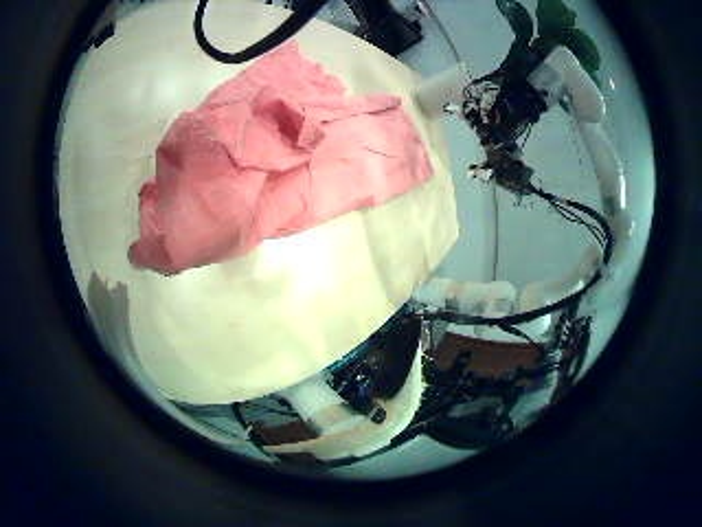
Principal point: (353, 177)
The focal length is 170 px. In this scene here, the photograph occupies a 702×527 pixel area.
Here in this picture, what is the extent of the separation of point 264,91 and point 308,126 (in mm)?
63

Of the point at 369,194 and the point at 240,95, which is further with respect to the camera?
the point at 369,194

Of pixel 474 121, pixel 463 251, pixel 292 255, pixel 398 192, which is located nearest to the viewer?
pixel 292 255

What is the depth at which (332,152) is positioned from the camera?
0.265 m

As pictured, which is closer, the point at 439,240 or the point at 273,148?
the point at 273,148

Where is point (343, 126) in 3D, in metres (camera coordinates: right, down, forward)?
(-0.019, -0.093, 0.293)

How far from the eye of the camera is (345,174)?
0.862 ft

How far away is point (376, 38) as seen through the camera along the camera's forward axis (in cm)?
100.8

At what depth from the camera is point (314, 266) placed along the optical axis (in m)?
0.235

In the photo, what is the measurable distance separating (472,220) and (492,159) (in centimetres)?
95.9

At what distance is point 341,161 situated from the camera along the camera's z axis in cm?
27.0

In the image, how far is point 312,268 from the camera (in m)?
0.233

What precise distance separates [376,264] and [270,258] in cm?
21.3

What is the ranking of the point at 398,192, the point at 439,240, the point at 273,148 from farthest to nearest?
the point at 439,240, the point at 398,192, the point at 273,148

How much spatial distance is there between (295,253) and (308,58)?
0.353 meters

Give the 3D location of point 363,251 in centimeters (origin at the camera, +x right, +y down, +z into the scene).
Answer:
(1.8, 14.1, 30.2)

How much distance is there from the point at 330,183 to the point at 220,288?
208 millimetres

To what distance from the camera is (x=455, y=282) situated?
0.403m

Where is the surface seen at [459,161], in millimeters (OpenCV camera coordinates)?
(719, -112, 1006)

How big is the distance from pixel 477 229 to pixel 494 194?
0.277 m

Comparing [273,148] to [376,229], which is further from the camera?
[376,229]

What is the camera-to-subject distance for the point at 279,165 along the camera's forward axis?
17.4 centimetres

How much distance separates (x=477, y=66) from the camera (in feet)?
2.612
